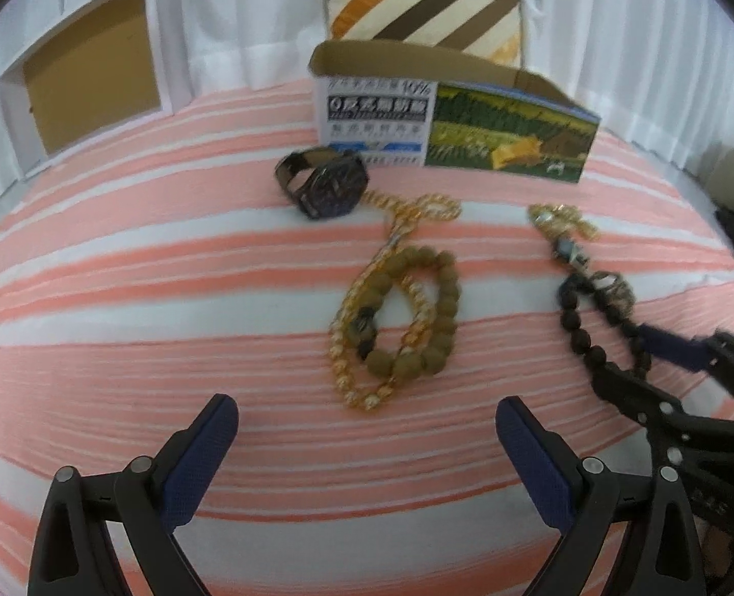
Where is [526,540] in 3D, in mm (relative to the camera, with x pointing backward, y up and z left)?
(-82, -92, -62)

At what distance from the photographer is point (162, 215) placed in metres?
0.200

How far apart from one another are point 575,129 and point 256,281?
302 millimetres

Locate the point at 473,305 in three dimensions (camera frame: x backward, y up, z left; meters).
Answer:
(-0.157, -0.004, -0.055)

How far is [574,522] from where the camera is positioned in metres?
0.042

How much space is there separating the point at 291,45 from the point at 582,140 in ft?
1.628

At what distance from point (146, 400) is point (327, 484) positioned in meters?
0.090

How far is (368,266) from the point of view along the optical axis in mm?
167

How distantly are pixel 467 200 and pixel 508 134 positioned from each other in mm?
83

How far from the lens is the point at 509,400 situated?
0.325 ft

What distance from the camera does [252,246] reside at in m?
0.178

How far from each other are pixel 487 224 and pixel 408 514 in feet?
0.606

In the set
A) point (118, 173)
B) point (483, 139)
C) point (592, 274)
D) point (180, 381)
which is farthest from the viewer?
point (118, 173)

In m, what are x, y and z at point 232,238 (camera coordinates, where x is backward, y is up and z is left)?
(-0.183, 0.038, 0.084)

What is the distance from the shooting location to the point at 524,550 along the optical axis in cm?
7.9

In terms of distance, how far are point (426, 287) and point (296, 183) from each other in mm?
130

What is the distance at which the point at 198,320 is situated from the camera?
0.142 meters

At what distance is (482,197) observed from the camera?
0.744 ft

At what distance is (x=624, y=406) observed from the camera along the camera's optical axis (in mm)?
101

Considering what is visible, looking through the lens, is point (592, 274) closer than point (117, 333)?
No

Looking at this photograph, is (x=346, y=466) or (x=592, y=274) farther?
(x=592, y=274)

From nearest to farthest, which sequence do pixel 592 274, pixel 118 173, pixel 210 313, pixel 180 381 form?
pixel 180 381 → pixel 210 313 → pixel 592 274 → pixel 118 173

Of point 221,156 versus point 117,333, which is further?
point 221,156
